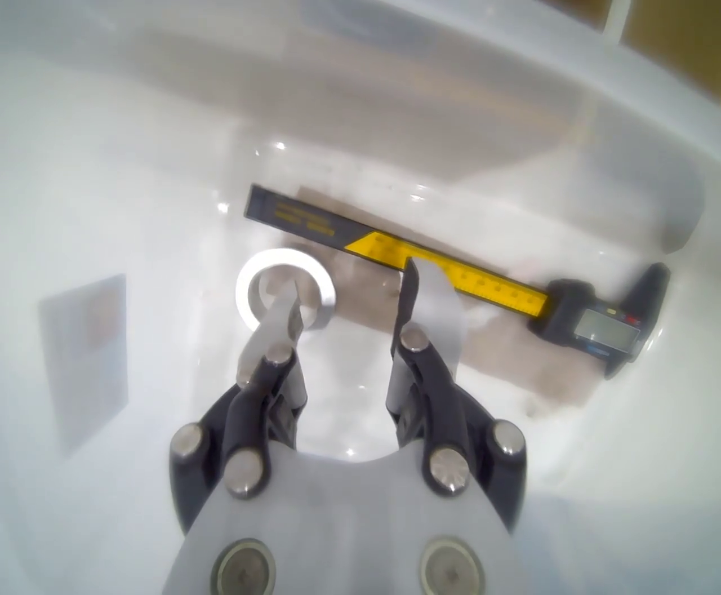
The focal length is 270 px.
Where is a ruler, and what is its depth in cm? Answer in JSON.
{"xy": [268, 207], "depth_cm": 12.8}
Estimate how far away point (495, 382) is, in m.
0.165
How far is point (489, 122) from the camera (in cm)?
12.6
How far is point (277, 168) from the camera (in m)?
0.131
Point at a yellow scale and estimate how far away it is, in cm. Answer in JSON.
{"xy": [379, 247], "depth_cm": 13.3}
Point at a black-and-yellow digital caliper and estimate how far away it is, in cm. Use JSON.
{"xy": [566, 312], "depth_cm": 13.5}
